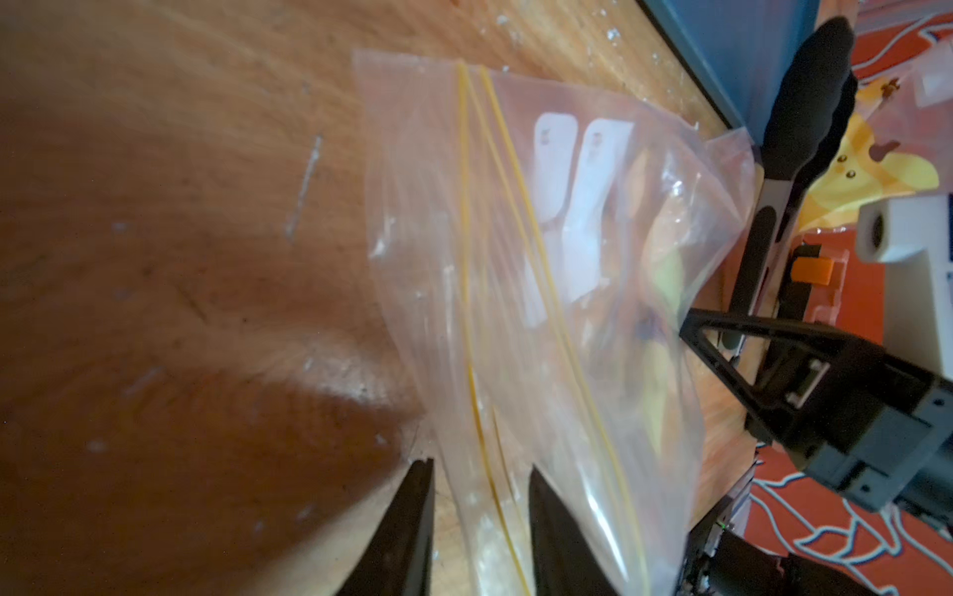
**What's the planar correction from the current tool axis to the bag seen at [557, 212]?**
0.03 metres right; 0.06 metres up.

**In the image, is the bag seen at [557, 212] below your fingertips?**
No.

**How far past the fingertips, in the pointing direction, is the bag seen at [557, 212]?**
0.05 metres.

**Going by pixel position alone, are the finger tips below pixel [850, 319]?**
Yes.

